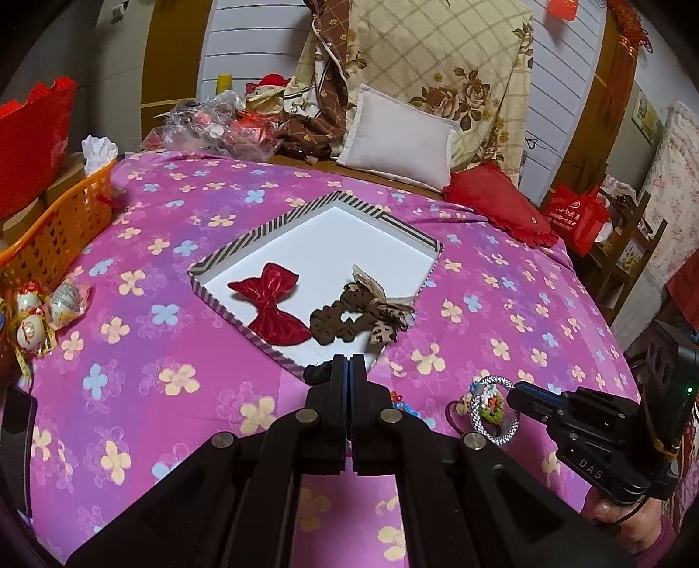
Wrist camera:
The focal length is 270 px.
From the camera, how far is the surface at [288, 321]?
I'd estimate 279 millimetres.

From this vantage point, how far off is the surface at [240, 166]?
Maybe 592 millimetres.

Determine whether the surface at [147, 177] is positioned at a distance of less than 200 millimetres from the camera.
nope

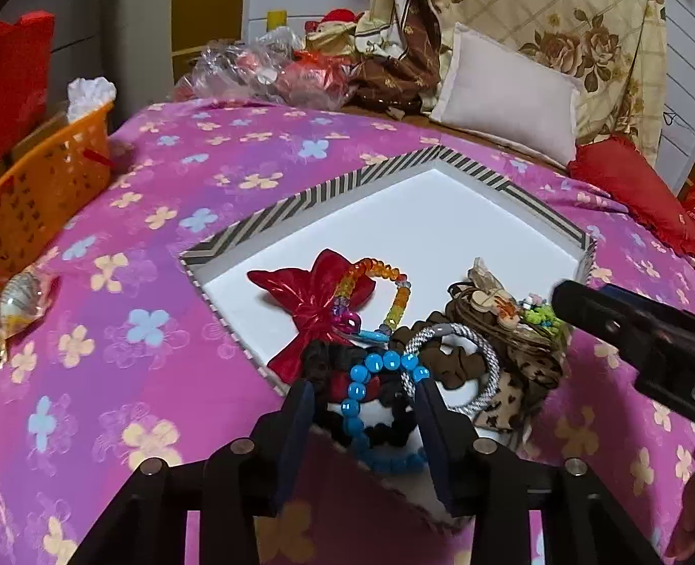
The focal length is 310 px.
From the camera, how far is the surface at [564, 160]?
I'd estimate 612 millimetres.

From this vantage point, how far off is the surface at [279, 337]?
Maybe 196 millimetres.

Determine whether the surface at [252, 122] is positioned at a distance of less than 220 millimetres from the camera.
nope

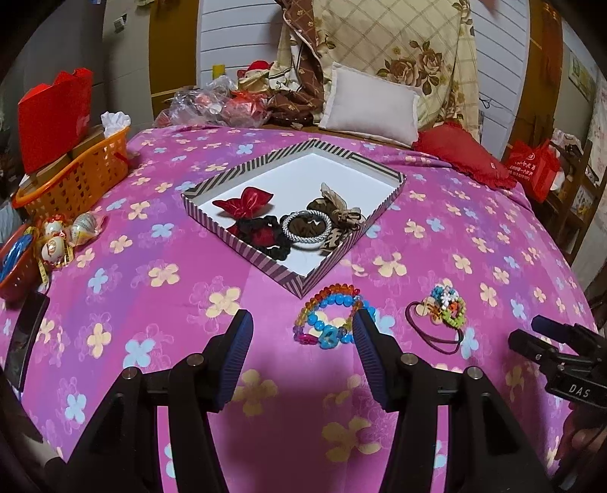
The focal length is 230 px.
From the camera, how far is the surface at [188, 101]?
I'd estimate 666 millimetres.

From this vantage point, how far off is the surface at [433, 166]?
Maybe 569 millimetres.

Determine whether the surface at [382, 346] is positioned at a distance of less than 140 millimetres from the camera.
yep

